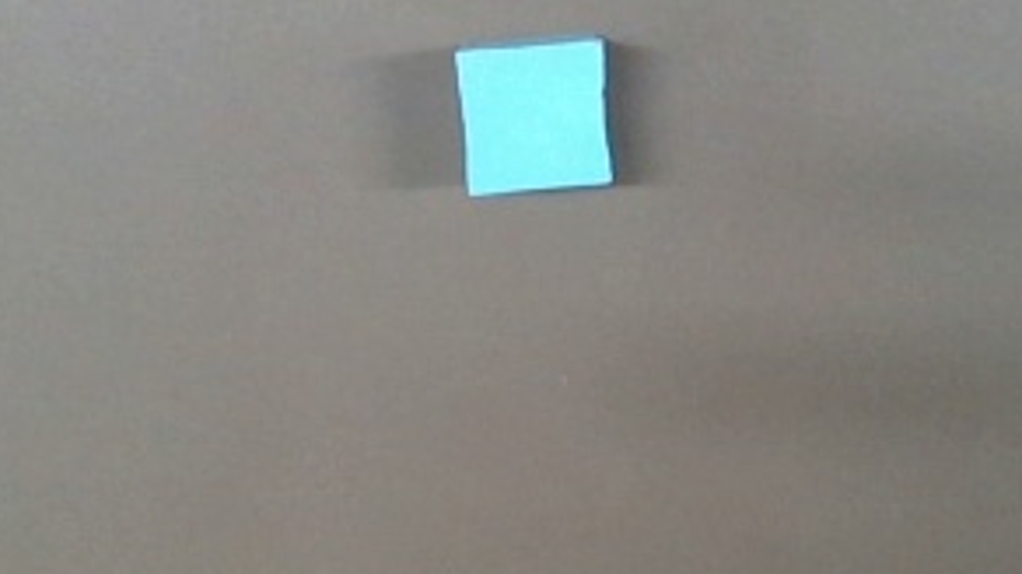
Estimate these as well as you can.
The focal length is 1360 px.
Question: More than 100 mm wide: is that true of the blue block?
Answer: no

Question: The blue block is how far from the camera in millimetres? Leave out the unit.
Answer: 565

